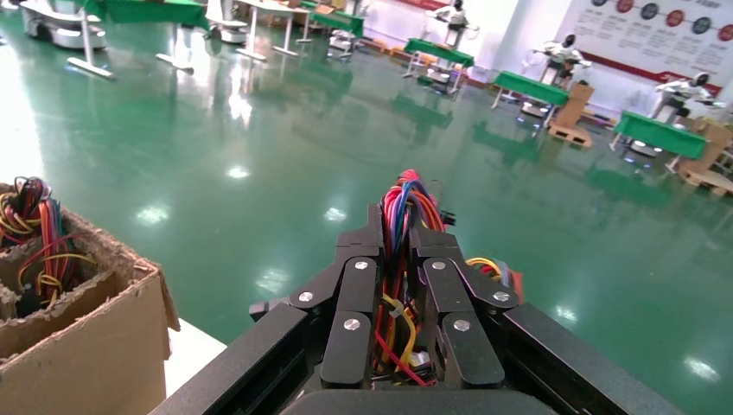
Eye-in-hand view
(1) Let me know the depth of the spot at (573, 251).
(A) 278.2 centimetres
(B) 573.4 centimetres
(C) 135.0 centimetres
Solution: (A) 278.2 centimetres
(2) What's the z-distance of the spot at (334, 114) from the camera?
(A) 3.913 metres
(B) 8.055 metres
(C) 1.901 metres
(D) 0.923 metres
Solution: (A) 3.913 metres
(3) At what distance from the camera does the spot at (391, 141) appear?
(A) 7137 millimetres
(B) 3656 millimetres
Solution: (B) 3656 millimetres
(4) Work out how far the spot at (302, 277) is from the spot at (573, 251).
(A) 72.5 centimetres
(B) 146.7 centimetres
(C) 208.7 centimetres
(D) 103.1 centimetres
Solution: (C) 208.7 centimetres
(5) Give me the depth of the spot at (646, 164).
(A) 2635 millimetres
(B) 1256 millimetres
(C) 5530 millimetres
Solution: (C) 5530 millimetres
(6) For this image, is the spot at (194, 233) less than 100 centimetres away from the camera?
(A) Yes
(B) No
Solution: (B) No
